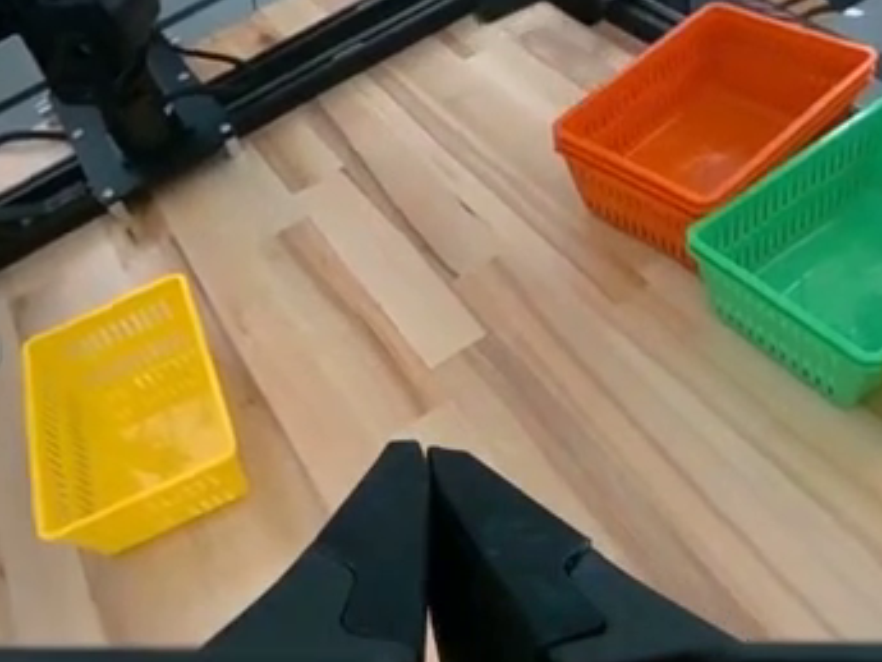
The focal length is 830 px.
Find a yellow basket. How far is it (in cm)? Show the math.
Pixel: (134, 448)
Endpoints: (28, 450), (218, 391)
Span in the image = √((218 - 28)² + (450 - 391)²) = 199 px
Physical span ≈ 12.0 cm
Depth = focal length × physical span / span in the image = 830 × 12.0 / 199 = 50.1 cm
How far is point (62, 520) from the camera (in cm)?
45.3
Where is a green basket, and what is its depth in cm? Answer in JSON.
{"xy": [878, 231], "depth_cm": 47.5}
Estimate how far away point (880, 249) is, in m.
0.468
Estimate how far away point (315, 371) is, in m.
0.522
